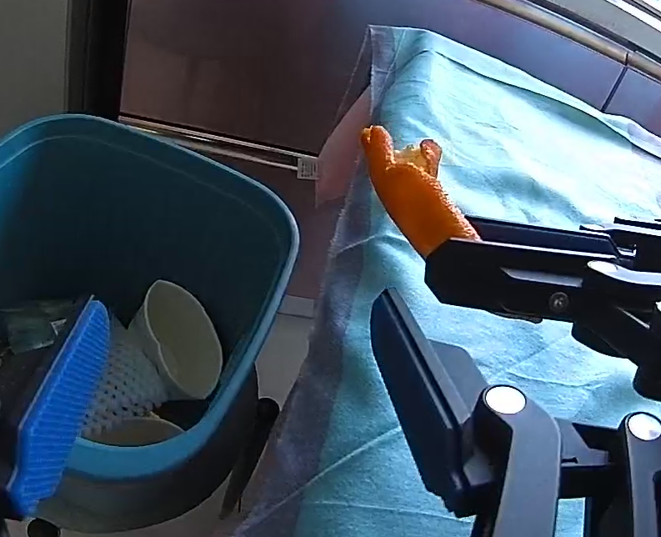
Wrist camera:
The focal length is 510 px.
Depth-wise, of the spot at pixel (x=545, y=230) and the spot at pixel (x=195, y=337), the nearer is the spot at pixel (x=545, y=230).
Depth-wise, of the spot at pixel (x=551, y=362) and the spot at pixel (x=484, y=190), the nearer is the spot at pixel (x=551, y=362).
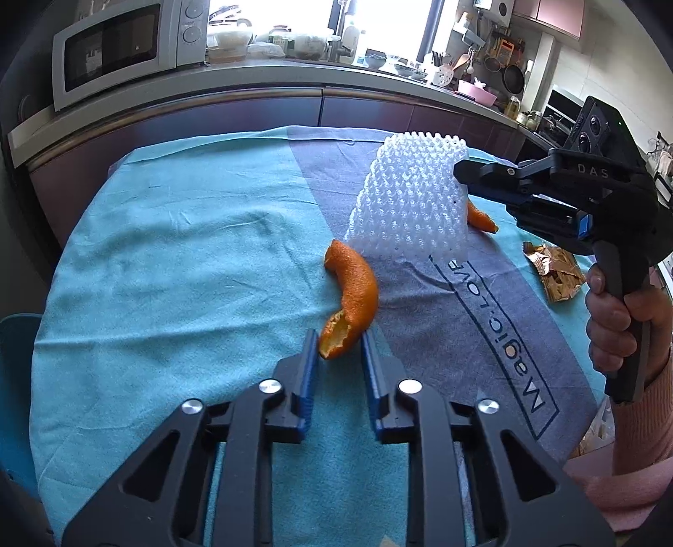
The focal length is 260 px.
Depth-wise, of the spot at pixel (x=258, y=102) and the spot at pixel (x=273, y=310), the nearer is the spot at pixel (x=273, y=310).
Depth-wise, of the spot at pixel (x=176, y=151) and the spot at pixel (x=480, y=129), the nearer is the spot at pixel (x=176, y=151).
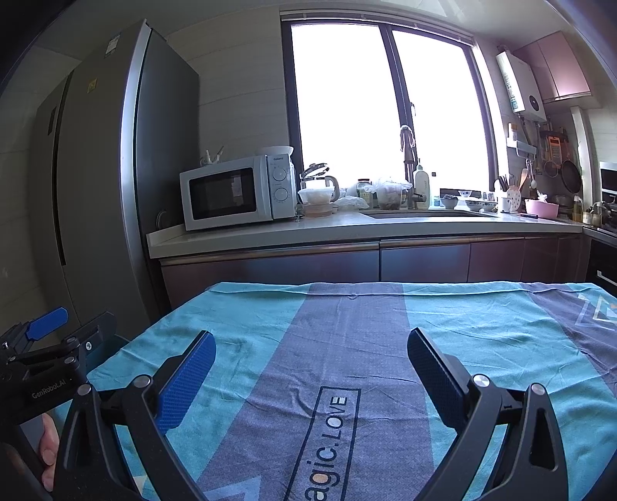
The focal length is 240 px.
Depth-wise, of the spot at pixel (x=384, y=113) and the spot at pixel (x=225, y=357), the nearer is the spot at pixel (x=225, y=357).
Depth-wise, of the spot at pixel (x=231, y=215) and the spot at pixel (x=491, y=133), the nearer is the spot at pixel (x=231, y=215).
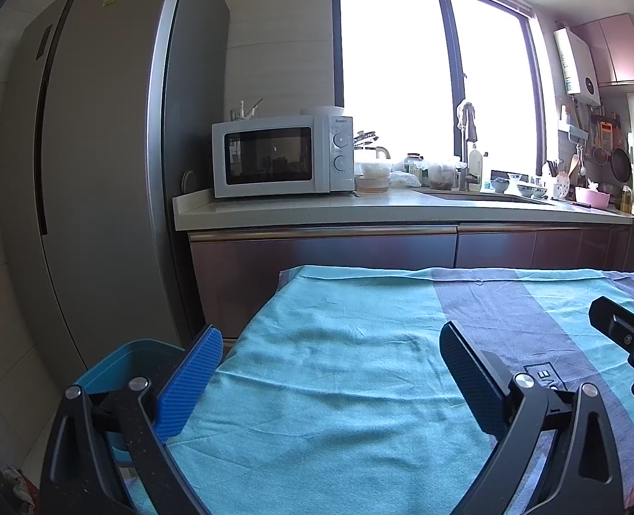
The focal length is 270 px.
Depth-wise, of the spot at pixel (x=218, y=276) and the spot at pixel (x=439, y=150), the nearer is the spot at pixel (x=218, y=276).
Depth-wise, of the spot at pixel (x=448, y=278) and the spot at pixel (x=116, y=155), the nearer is the spot at pixel (x=448, y=278).
